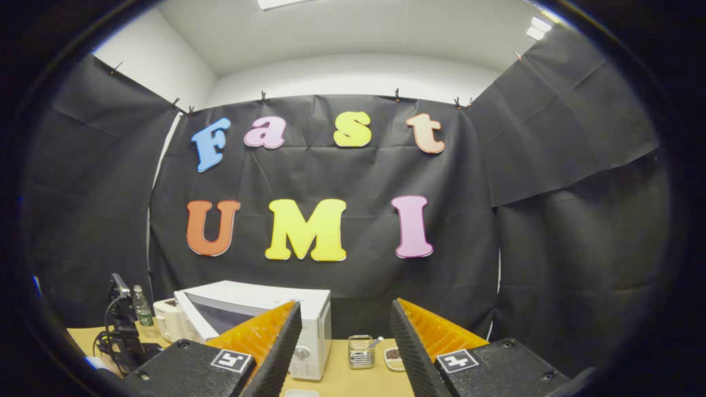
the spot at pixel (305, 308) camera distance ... 18.4 inches.
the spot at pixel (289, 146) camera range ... 40.9 inches.
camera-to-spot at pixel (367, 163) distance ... 41.1 inches.
